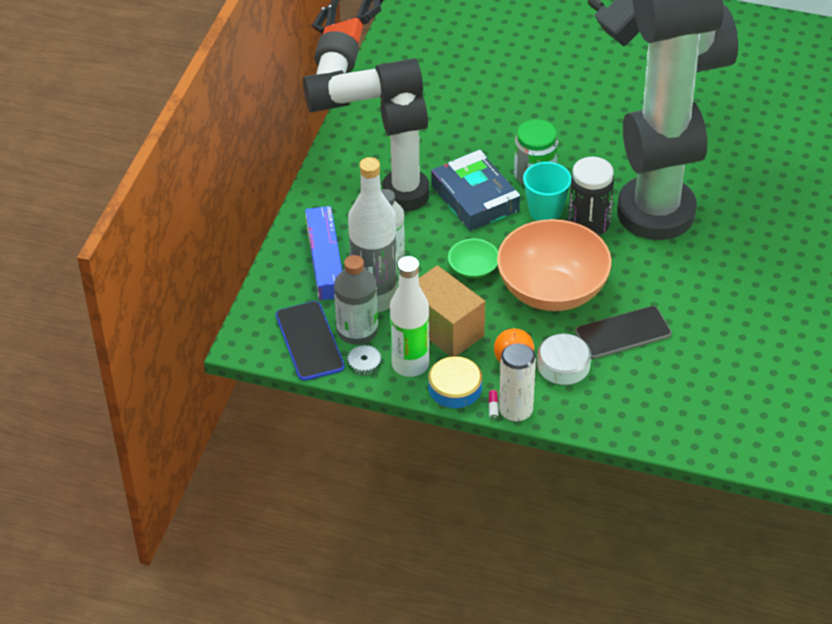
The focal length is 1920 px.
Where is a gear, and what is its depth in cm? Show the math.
Position in the image: (364, 360)
Edge pixels: (347, 360), (380, 360)
Size in pixels = 380 − 347 = 33 px
Actual size ≈ 5.3 cm
Depth = focal length × actual size / size in pixels = 1920 × 5.3 / 33 = 308.4 cm
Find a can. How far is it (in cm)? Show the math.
Position in the image: (516, 381)
Edge pixels: (500, 381), (533, 383)
Size in pixels = √((533 − 500)² + (383 − 381)²) = 33 px
Actual size ≈ 5.1 cm
Depth = focal length × actual size / size in pixels = 1920 × 5.1 / 33 = 296.7 cm
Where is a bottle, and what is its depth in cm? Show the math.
Position in the image: (374, 233)
Edge pixels: (349, 235), (395, 234)
Size in pixels = √((395 − 349)² + (235 − 234)²) = 46 px
Actual size ≈ 7.3 cm
Depth = focal length × actual size / size in pixels = 1920 × 7.3 / 46 = 304.7 cm
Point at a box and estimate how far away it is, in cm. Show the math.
Position in the image: (475, 191)
Edge pixels: (451, 210), (498, 171)
Size in pixels = √((498 − 451)² + (210 − 171)²) = 61 px
Actual size ≈ 11.0 cm
Depth = focal length × actual size / size in pixels = 1920 × 11.0 / 61 = 346.2 cm
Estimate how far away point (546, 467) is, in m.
3.748
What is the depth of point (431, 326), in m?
3.106
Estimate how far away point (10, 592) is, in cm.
356.5
